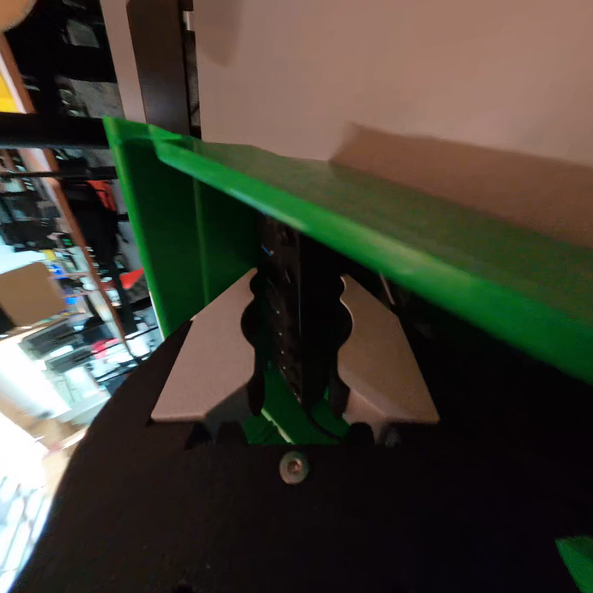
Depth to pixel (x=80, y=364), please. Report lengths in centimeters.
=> Estimated at 229.9 cm.
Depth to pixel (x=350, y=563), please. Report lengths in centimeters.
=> Estimated at 3.9 cm.
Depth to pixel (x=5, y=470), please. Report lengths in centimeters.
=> Estimated at 420.6 cm.
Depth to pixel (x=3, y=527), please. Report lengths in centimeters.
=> Estimated at 333.0 cm.
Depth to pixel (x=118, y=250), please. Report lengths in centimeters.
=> Estimated at 204.5 cm.
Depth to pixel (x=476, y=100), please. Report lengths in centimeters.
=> Estimated at 9.3 cm.
